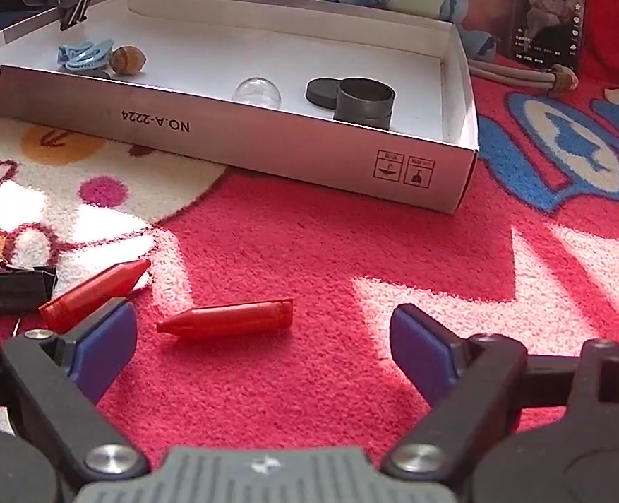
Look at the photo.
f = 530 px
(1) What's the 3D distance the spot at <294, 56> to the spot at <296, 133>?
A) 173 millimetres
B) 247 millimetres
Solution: A)
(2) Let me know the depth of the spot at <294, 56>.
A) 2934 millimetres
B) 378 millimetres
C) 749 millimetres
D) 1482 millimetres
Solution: B)
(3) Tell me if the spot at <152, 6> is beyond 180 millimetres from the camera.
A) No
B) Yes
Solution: B)
